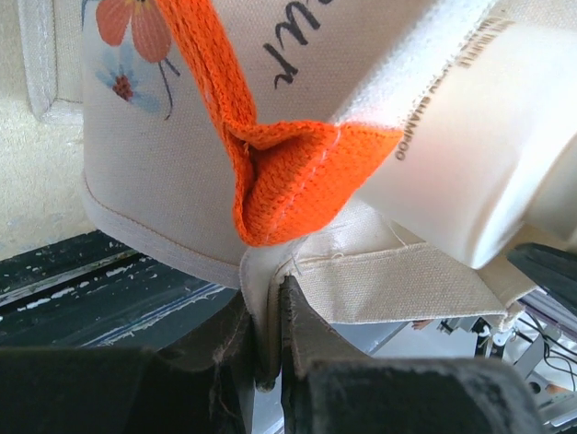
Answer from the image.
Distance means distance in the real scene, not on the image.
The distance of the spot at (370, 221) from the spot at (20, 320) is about 9 inches.
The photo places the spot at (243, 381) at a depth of 3 inches.
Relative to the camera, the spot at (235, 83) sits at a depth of 3 inches.
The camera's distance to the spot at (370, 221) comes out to 6 inches.
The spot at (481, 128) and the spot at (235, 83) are 2 inches apart.
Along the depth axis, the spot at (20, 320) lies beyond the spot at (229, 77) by 6 inches.
